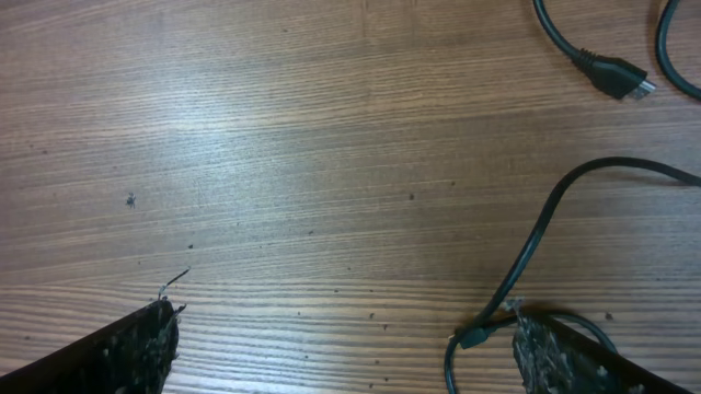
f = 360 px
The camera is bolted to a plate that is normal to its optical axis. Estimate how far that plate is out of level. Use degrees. 8
